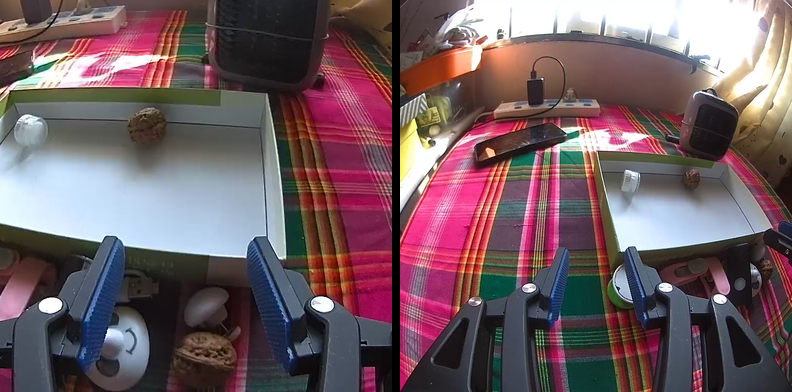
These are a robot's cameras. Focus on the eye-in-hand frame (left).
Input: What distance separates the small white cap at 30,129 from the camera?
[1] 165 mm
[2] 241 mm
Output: [2] 241 mm
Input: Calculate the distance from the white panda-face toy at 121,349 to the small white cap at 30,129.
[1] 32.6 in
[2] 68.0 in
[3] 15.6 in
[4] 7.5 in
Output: [4] 7.5 in
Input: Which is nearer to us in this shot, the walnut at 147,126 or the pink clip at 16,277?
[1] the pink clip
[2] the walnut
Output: [1] the pink clip
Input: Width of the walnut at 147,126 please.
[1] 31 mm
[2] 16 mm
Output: [1] 31 mm
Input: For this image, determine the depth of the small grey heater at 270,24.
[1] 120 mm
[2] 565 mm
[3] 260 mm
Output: [3] 260 mm
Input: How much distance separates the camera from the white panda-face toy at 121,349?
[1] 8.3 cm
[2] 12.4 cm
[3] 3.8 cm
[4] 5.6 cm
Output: [2] 12.4 cm
